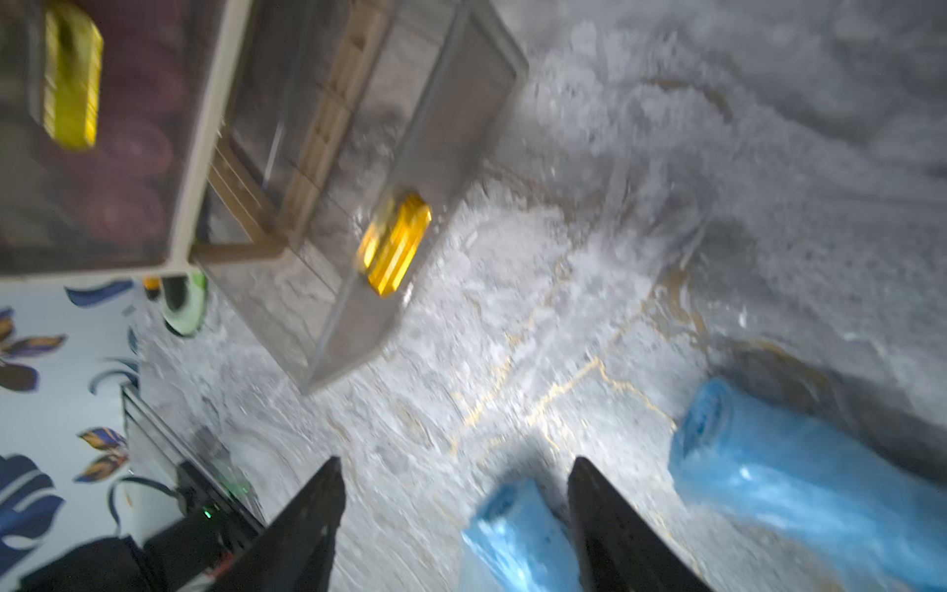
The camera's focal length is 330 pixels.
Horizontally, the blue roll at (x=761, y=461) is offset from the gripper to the right.
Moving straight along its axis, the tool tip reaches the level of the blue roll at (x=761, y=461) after 0.015 m.
